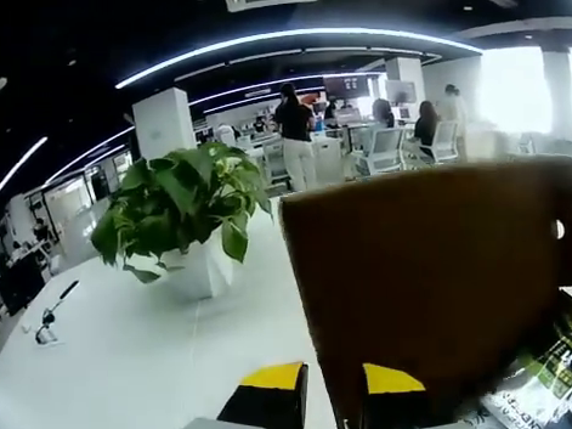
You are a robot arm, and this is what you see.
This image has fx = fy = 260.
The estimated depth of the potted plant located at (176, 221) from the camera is 37.9 centimetres.
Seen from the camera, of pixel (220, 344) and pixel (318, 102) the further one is pixel (318, 102).
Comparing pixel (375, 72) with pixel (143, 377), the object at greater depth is pixel (375, 72).
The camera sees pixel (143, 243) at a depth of 36.1 centimetres.
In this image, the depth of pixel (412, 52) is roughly 432.4 centimetres.
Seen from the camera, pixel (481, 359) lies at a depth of 14.9 centimetres.
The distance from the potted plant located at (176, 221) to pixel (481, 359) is 42.8 centimetres.
